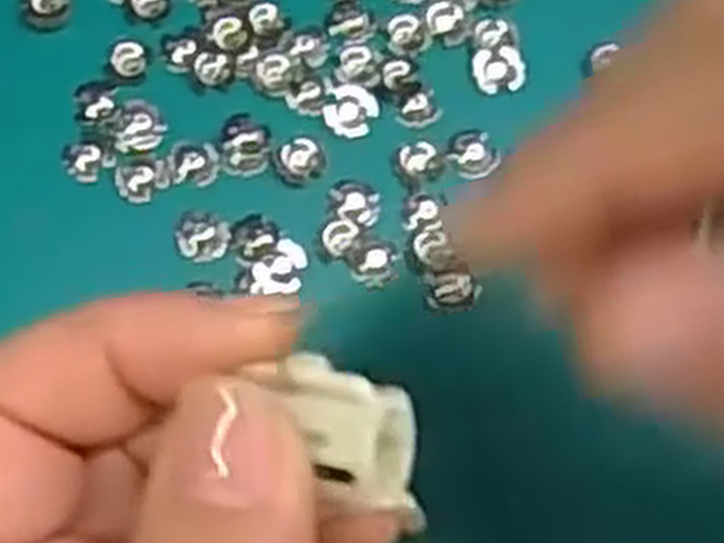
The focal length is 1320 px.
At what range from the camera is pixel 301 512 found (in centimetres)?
15.3

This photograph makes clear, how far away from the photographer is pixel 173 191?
26.6 cm

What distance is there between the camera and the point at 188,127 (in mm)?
270

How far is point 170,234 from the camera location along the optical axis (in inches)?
10.38

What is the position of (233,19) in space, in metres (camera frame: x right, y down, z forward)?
(-0.027, -0.054, 0.279)

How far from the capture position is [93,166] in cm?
26.5

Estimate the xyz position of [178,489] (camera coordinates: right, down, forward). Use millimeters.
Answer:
(-21, 25, 152)

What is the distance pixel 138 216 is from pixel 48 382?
0.11m

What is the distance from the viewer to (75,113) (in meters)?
0.27

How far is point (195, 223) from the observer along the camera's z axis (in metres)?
0.27

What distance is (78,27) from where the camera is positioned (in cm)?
27.2

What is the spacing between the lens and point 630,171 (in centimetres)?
15.4

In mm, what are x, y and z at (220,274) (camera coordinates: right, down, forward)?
(-28, 1, 262)
